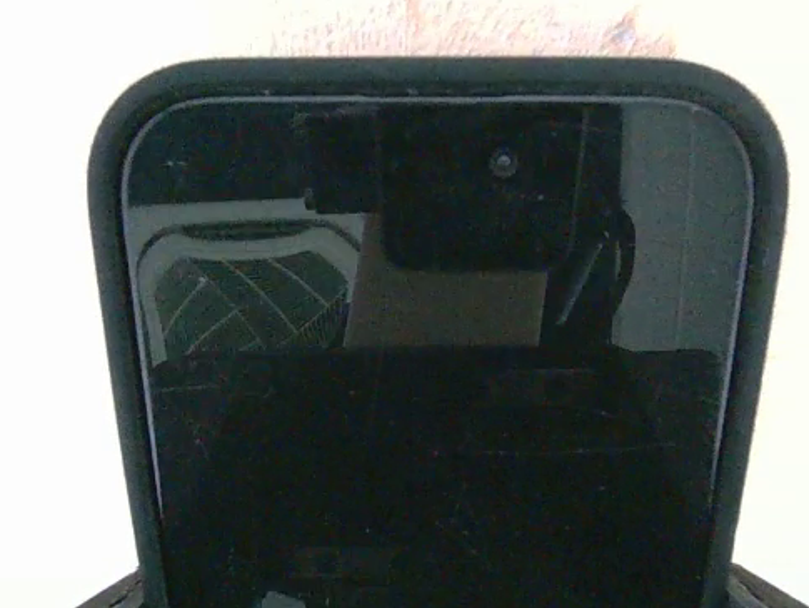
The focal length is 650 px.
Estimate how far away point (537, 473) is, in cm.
8.2
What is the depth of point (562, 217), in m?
0.073
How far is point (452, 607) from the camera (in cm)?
8.7
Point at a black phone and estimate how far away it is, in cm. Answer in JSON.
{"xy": [431, 299], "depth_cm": 7.7}
